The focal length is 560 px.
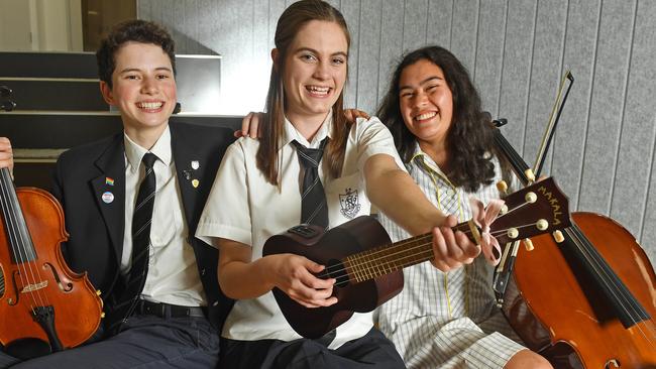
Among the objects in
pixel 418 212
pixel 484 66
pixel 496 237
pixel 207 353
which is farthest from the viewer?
pixel 484 66

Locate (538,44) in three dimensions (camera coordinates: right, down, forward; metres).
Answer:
(0.77, -0.51, 2.07)

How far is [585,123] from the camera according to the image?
1.95 m

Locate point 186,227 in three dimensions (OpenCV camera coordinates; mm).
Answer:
(-359, 109, 1428)

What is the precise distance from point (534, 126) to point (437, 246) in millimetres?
1441

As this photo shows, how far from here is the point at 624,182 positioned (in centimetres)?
187

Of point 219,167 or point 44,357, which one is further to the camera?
point 219,167

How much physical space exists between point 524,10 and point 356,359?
1.50 meters

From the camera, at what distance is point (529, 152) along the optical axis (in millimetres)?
2150

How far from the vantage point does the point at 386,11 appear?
9.32 ft

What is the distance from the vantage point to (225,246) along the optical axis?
131 centimetres

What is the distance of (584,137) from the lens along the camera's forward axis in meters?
1.96

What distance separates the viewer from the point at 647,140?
5.89 ft

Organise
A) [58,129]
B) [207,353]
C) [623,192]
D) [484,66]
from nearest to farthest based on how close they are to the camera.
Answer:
[207,353], [623,192], [484,66], [58,129]

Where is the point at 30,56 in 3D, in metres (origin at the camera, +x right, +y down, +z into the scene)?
(-1.97, -0.85, 3.75)

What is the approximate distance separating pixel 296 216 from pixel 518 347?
1.92 feet

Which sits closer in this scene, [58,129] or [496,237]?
[496,237]

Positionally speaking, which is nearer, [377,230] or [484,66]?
[377,230]

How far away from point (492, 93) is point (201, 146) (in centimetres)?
128

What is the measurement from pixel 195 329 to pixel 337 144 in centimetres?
56

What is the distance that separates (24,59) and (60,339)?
3101 mm

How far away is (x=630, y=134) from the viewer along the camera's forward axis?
6.02 ft

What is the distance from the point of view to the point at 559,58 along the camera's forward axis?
2.01 meters
